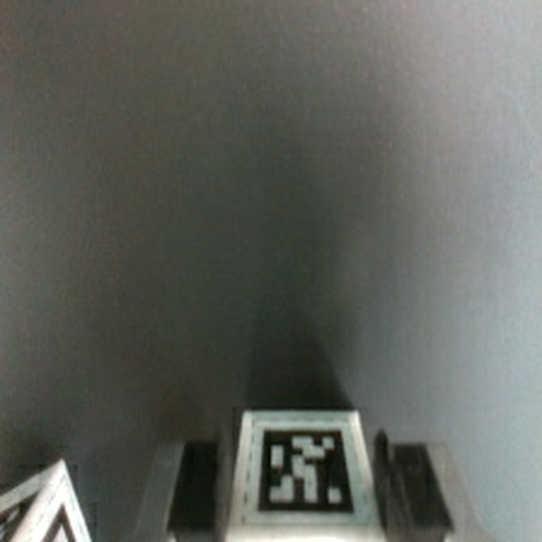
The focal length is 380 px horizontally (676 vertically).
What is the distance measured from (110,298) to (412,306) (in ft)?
0.255

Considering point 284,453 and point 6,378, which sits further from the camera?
point 6,378

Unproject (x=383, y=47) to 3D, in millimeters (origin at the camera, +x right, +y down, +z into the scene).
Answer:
(25, -28, 88)

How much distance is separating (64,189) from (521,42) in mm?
110

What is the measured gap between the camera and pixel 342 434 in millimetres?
84

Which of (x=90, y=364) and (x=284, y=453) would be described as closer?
(x=284, y=453)

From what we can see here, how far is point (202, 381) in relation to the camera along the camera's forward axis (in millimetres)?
102

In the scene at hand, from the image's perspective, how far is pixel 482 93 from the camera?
8.9 centimetres

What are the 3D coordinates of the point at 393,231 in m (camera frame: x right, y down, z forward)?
(0.029, -0.005, 0.094)

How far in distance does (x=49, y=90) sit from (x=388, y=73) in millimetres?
80

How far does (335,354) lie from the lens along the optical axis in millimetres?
100

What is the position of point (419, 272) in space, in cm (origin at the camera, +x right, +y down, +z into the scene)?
(3.6, 0.1, 9.6)

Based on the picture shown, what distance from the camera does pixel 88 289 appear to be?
0.325 feet

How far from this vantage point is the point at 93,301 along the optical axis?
10.0 centimetres

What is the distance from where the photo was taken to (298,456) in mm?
80

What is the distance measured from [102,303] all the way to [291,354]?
0.163ft

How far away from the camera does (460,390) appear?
101mm

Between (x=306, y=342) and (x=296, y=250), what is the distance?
0.014 metres

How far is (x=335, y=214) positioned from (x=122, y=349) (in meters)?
0.059

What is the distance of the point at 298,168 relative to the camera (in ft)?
0.304
